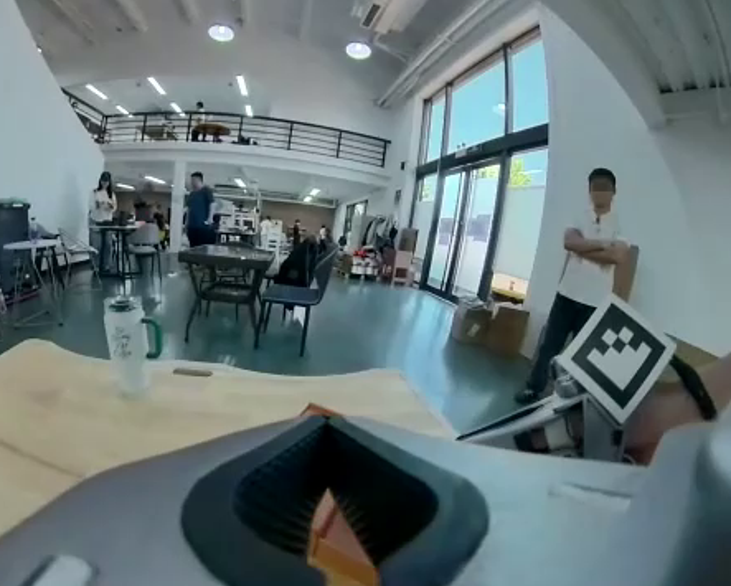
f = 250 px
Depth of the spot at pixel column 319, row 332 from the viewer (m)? 2.21
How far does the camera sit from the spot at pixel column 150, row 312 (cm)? 178
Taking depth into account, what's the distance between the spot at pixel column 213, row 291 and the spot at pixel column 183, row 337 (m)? 0.42
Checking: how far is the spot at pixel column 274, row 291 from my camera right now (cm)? 170
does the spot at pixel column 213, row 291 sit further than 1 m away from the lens yes
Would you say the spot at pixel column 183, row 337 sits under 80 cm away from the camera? no
